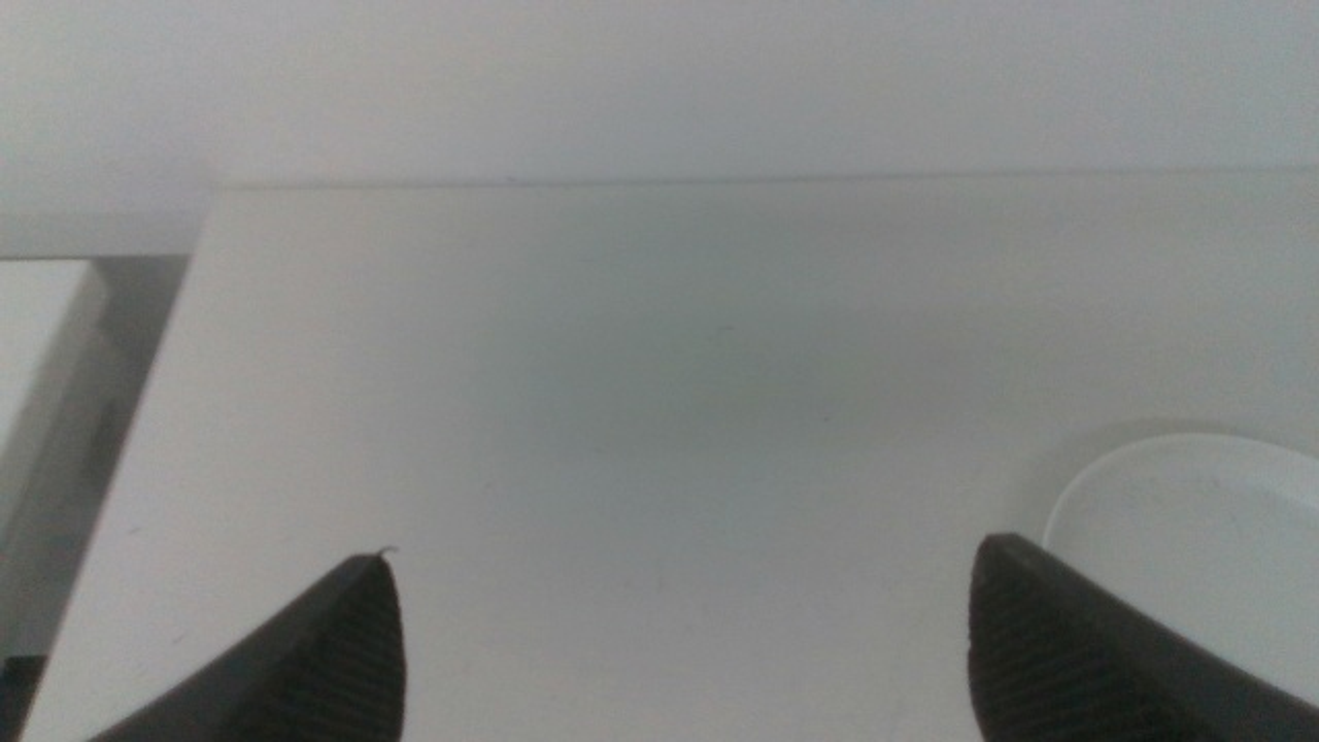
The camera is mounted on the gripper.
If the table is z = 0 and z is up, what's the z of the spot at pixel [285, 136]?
3.8 centimeters

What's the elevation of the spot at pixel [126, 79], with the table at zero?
7.8 centimeters

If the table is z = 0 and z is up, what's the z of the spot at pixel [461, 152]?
2.5 centimeters

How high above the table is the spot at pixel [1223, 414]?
0.0 centimeters

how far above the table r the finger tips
25.5 centimeters

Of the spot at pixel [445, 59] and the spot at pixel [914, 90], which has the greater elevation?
the spot at pixel [445, 59]

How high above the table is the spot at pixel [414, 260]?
0.0 centimeters

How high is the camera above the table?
36.5 centimeters

